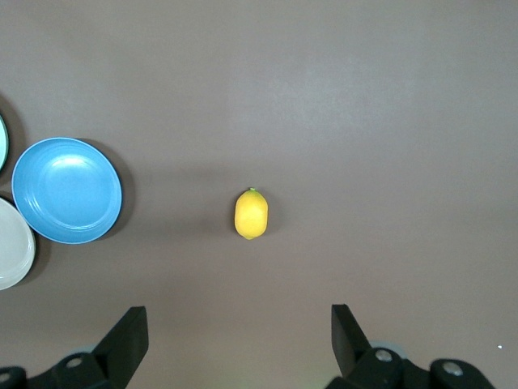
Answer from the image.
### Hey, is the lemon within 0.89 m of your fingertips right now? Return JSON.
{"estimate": true}

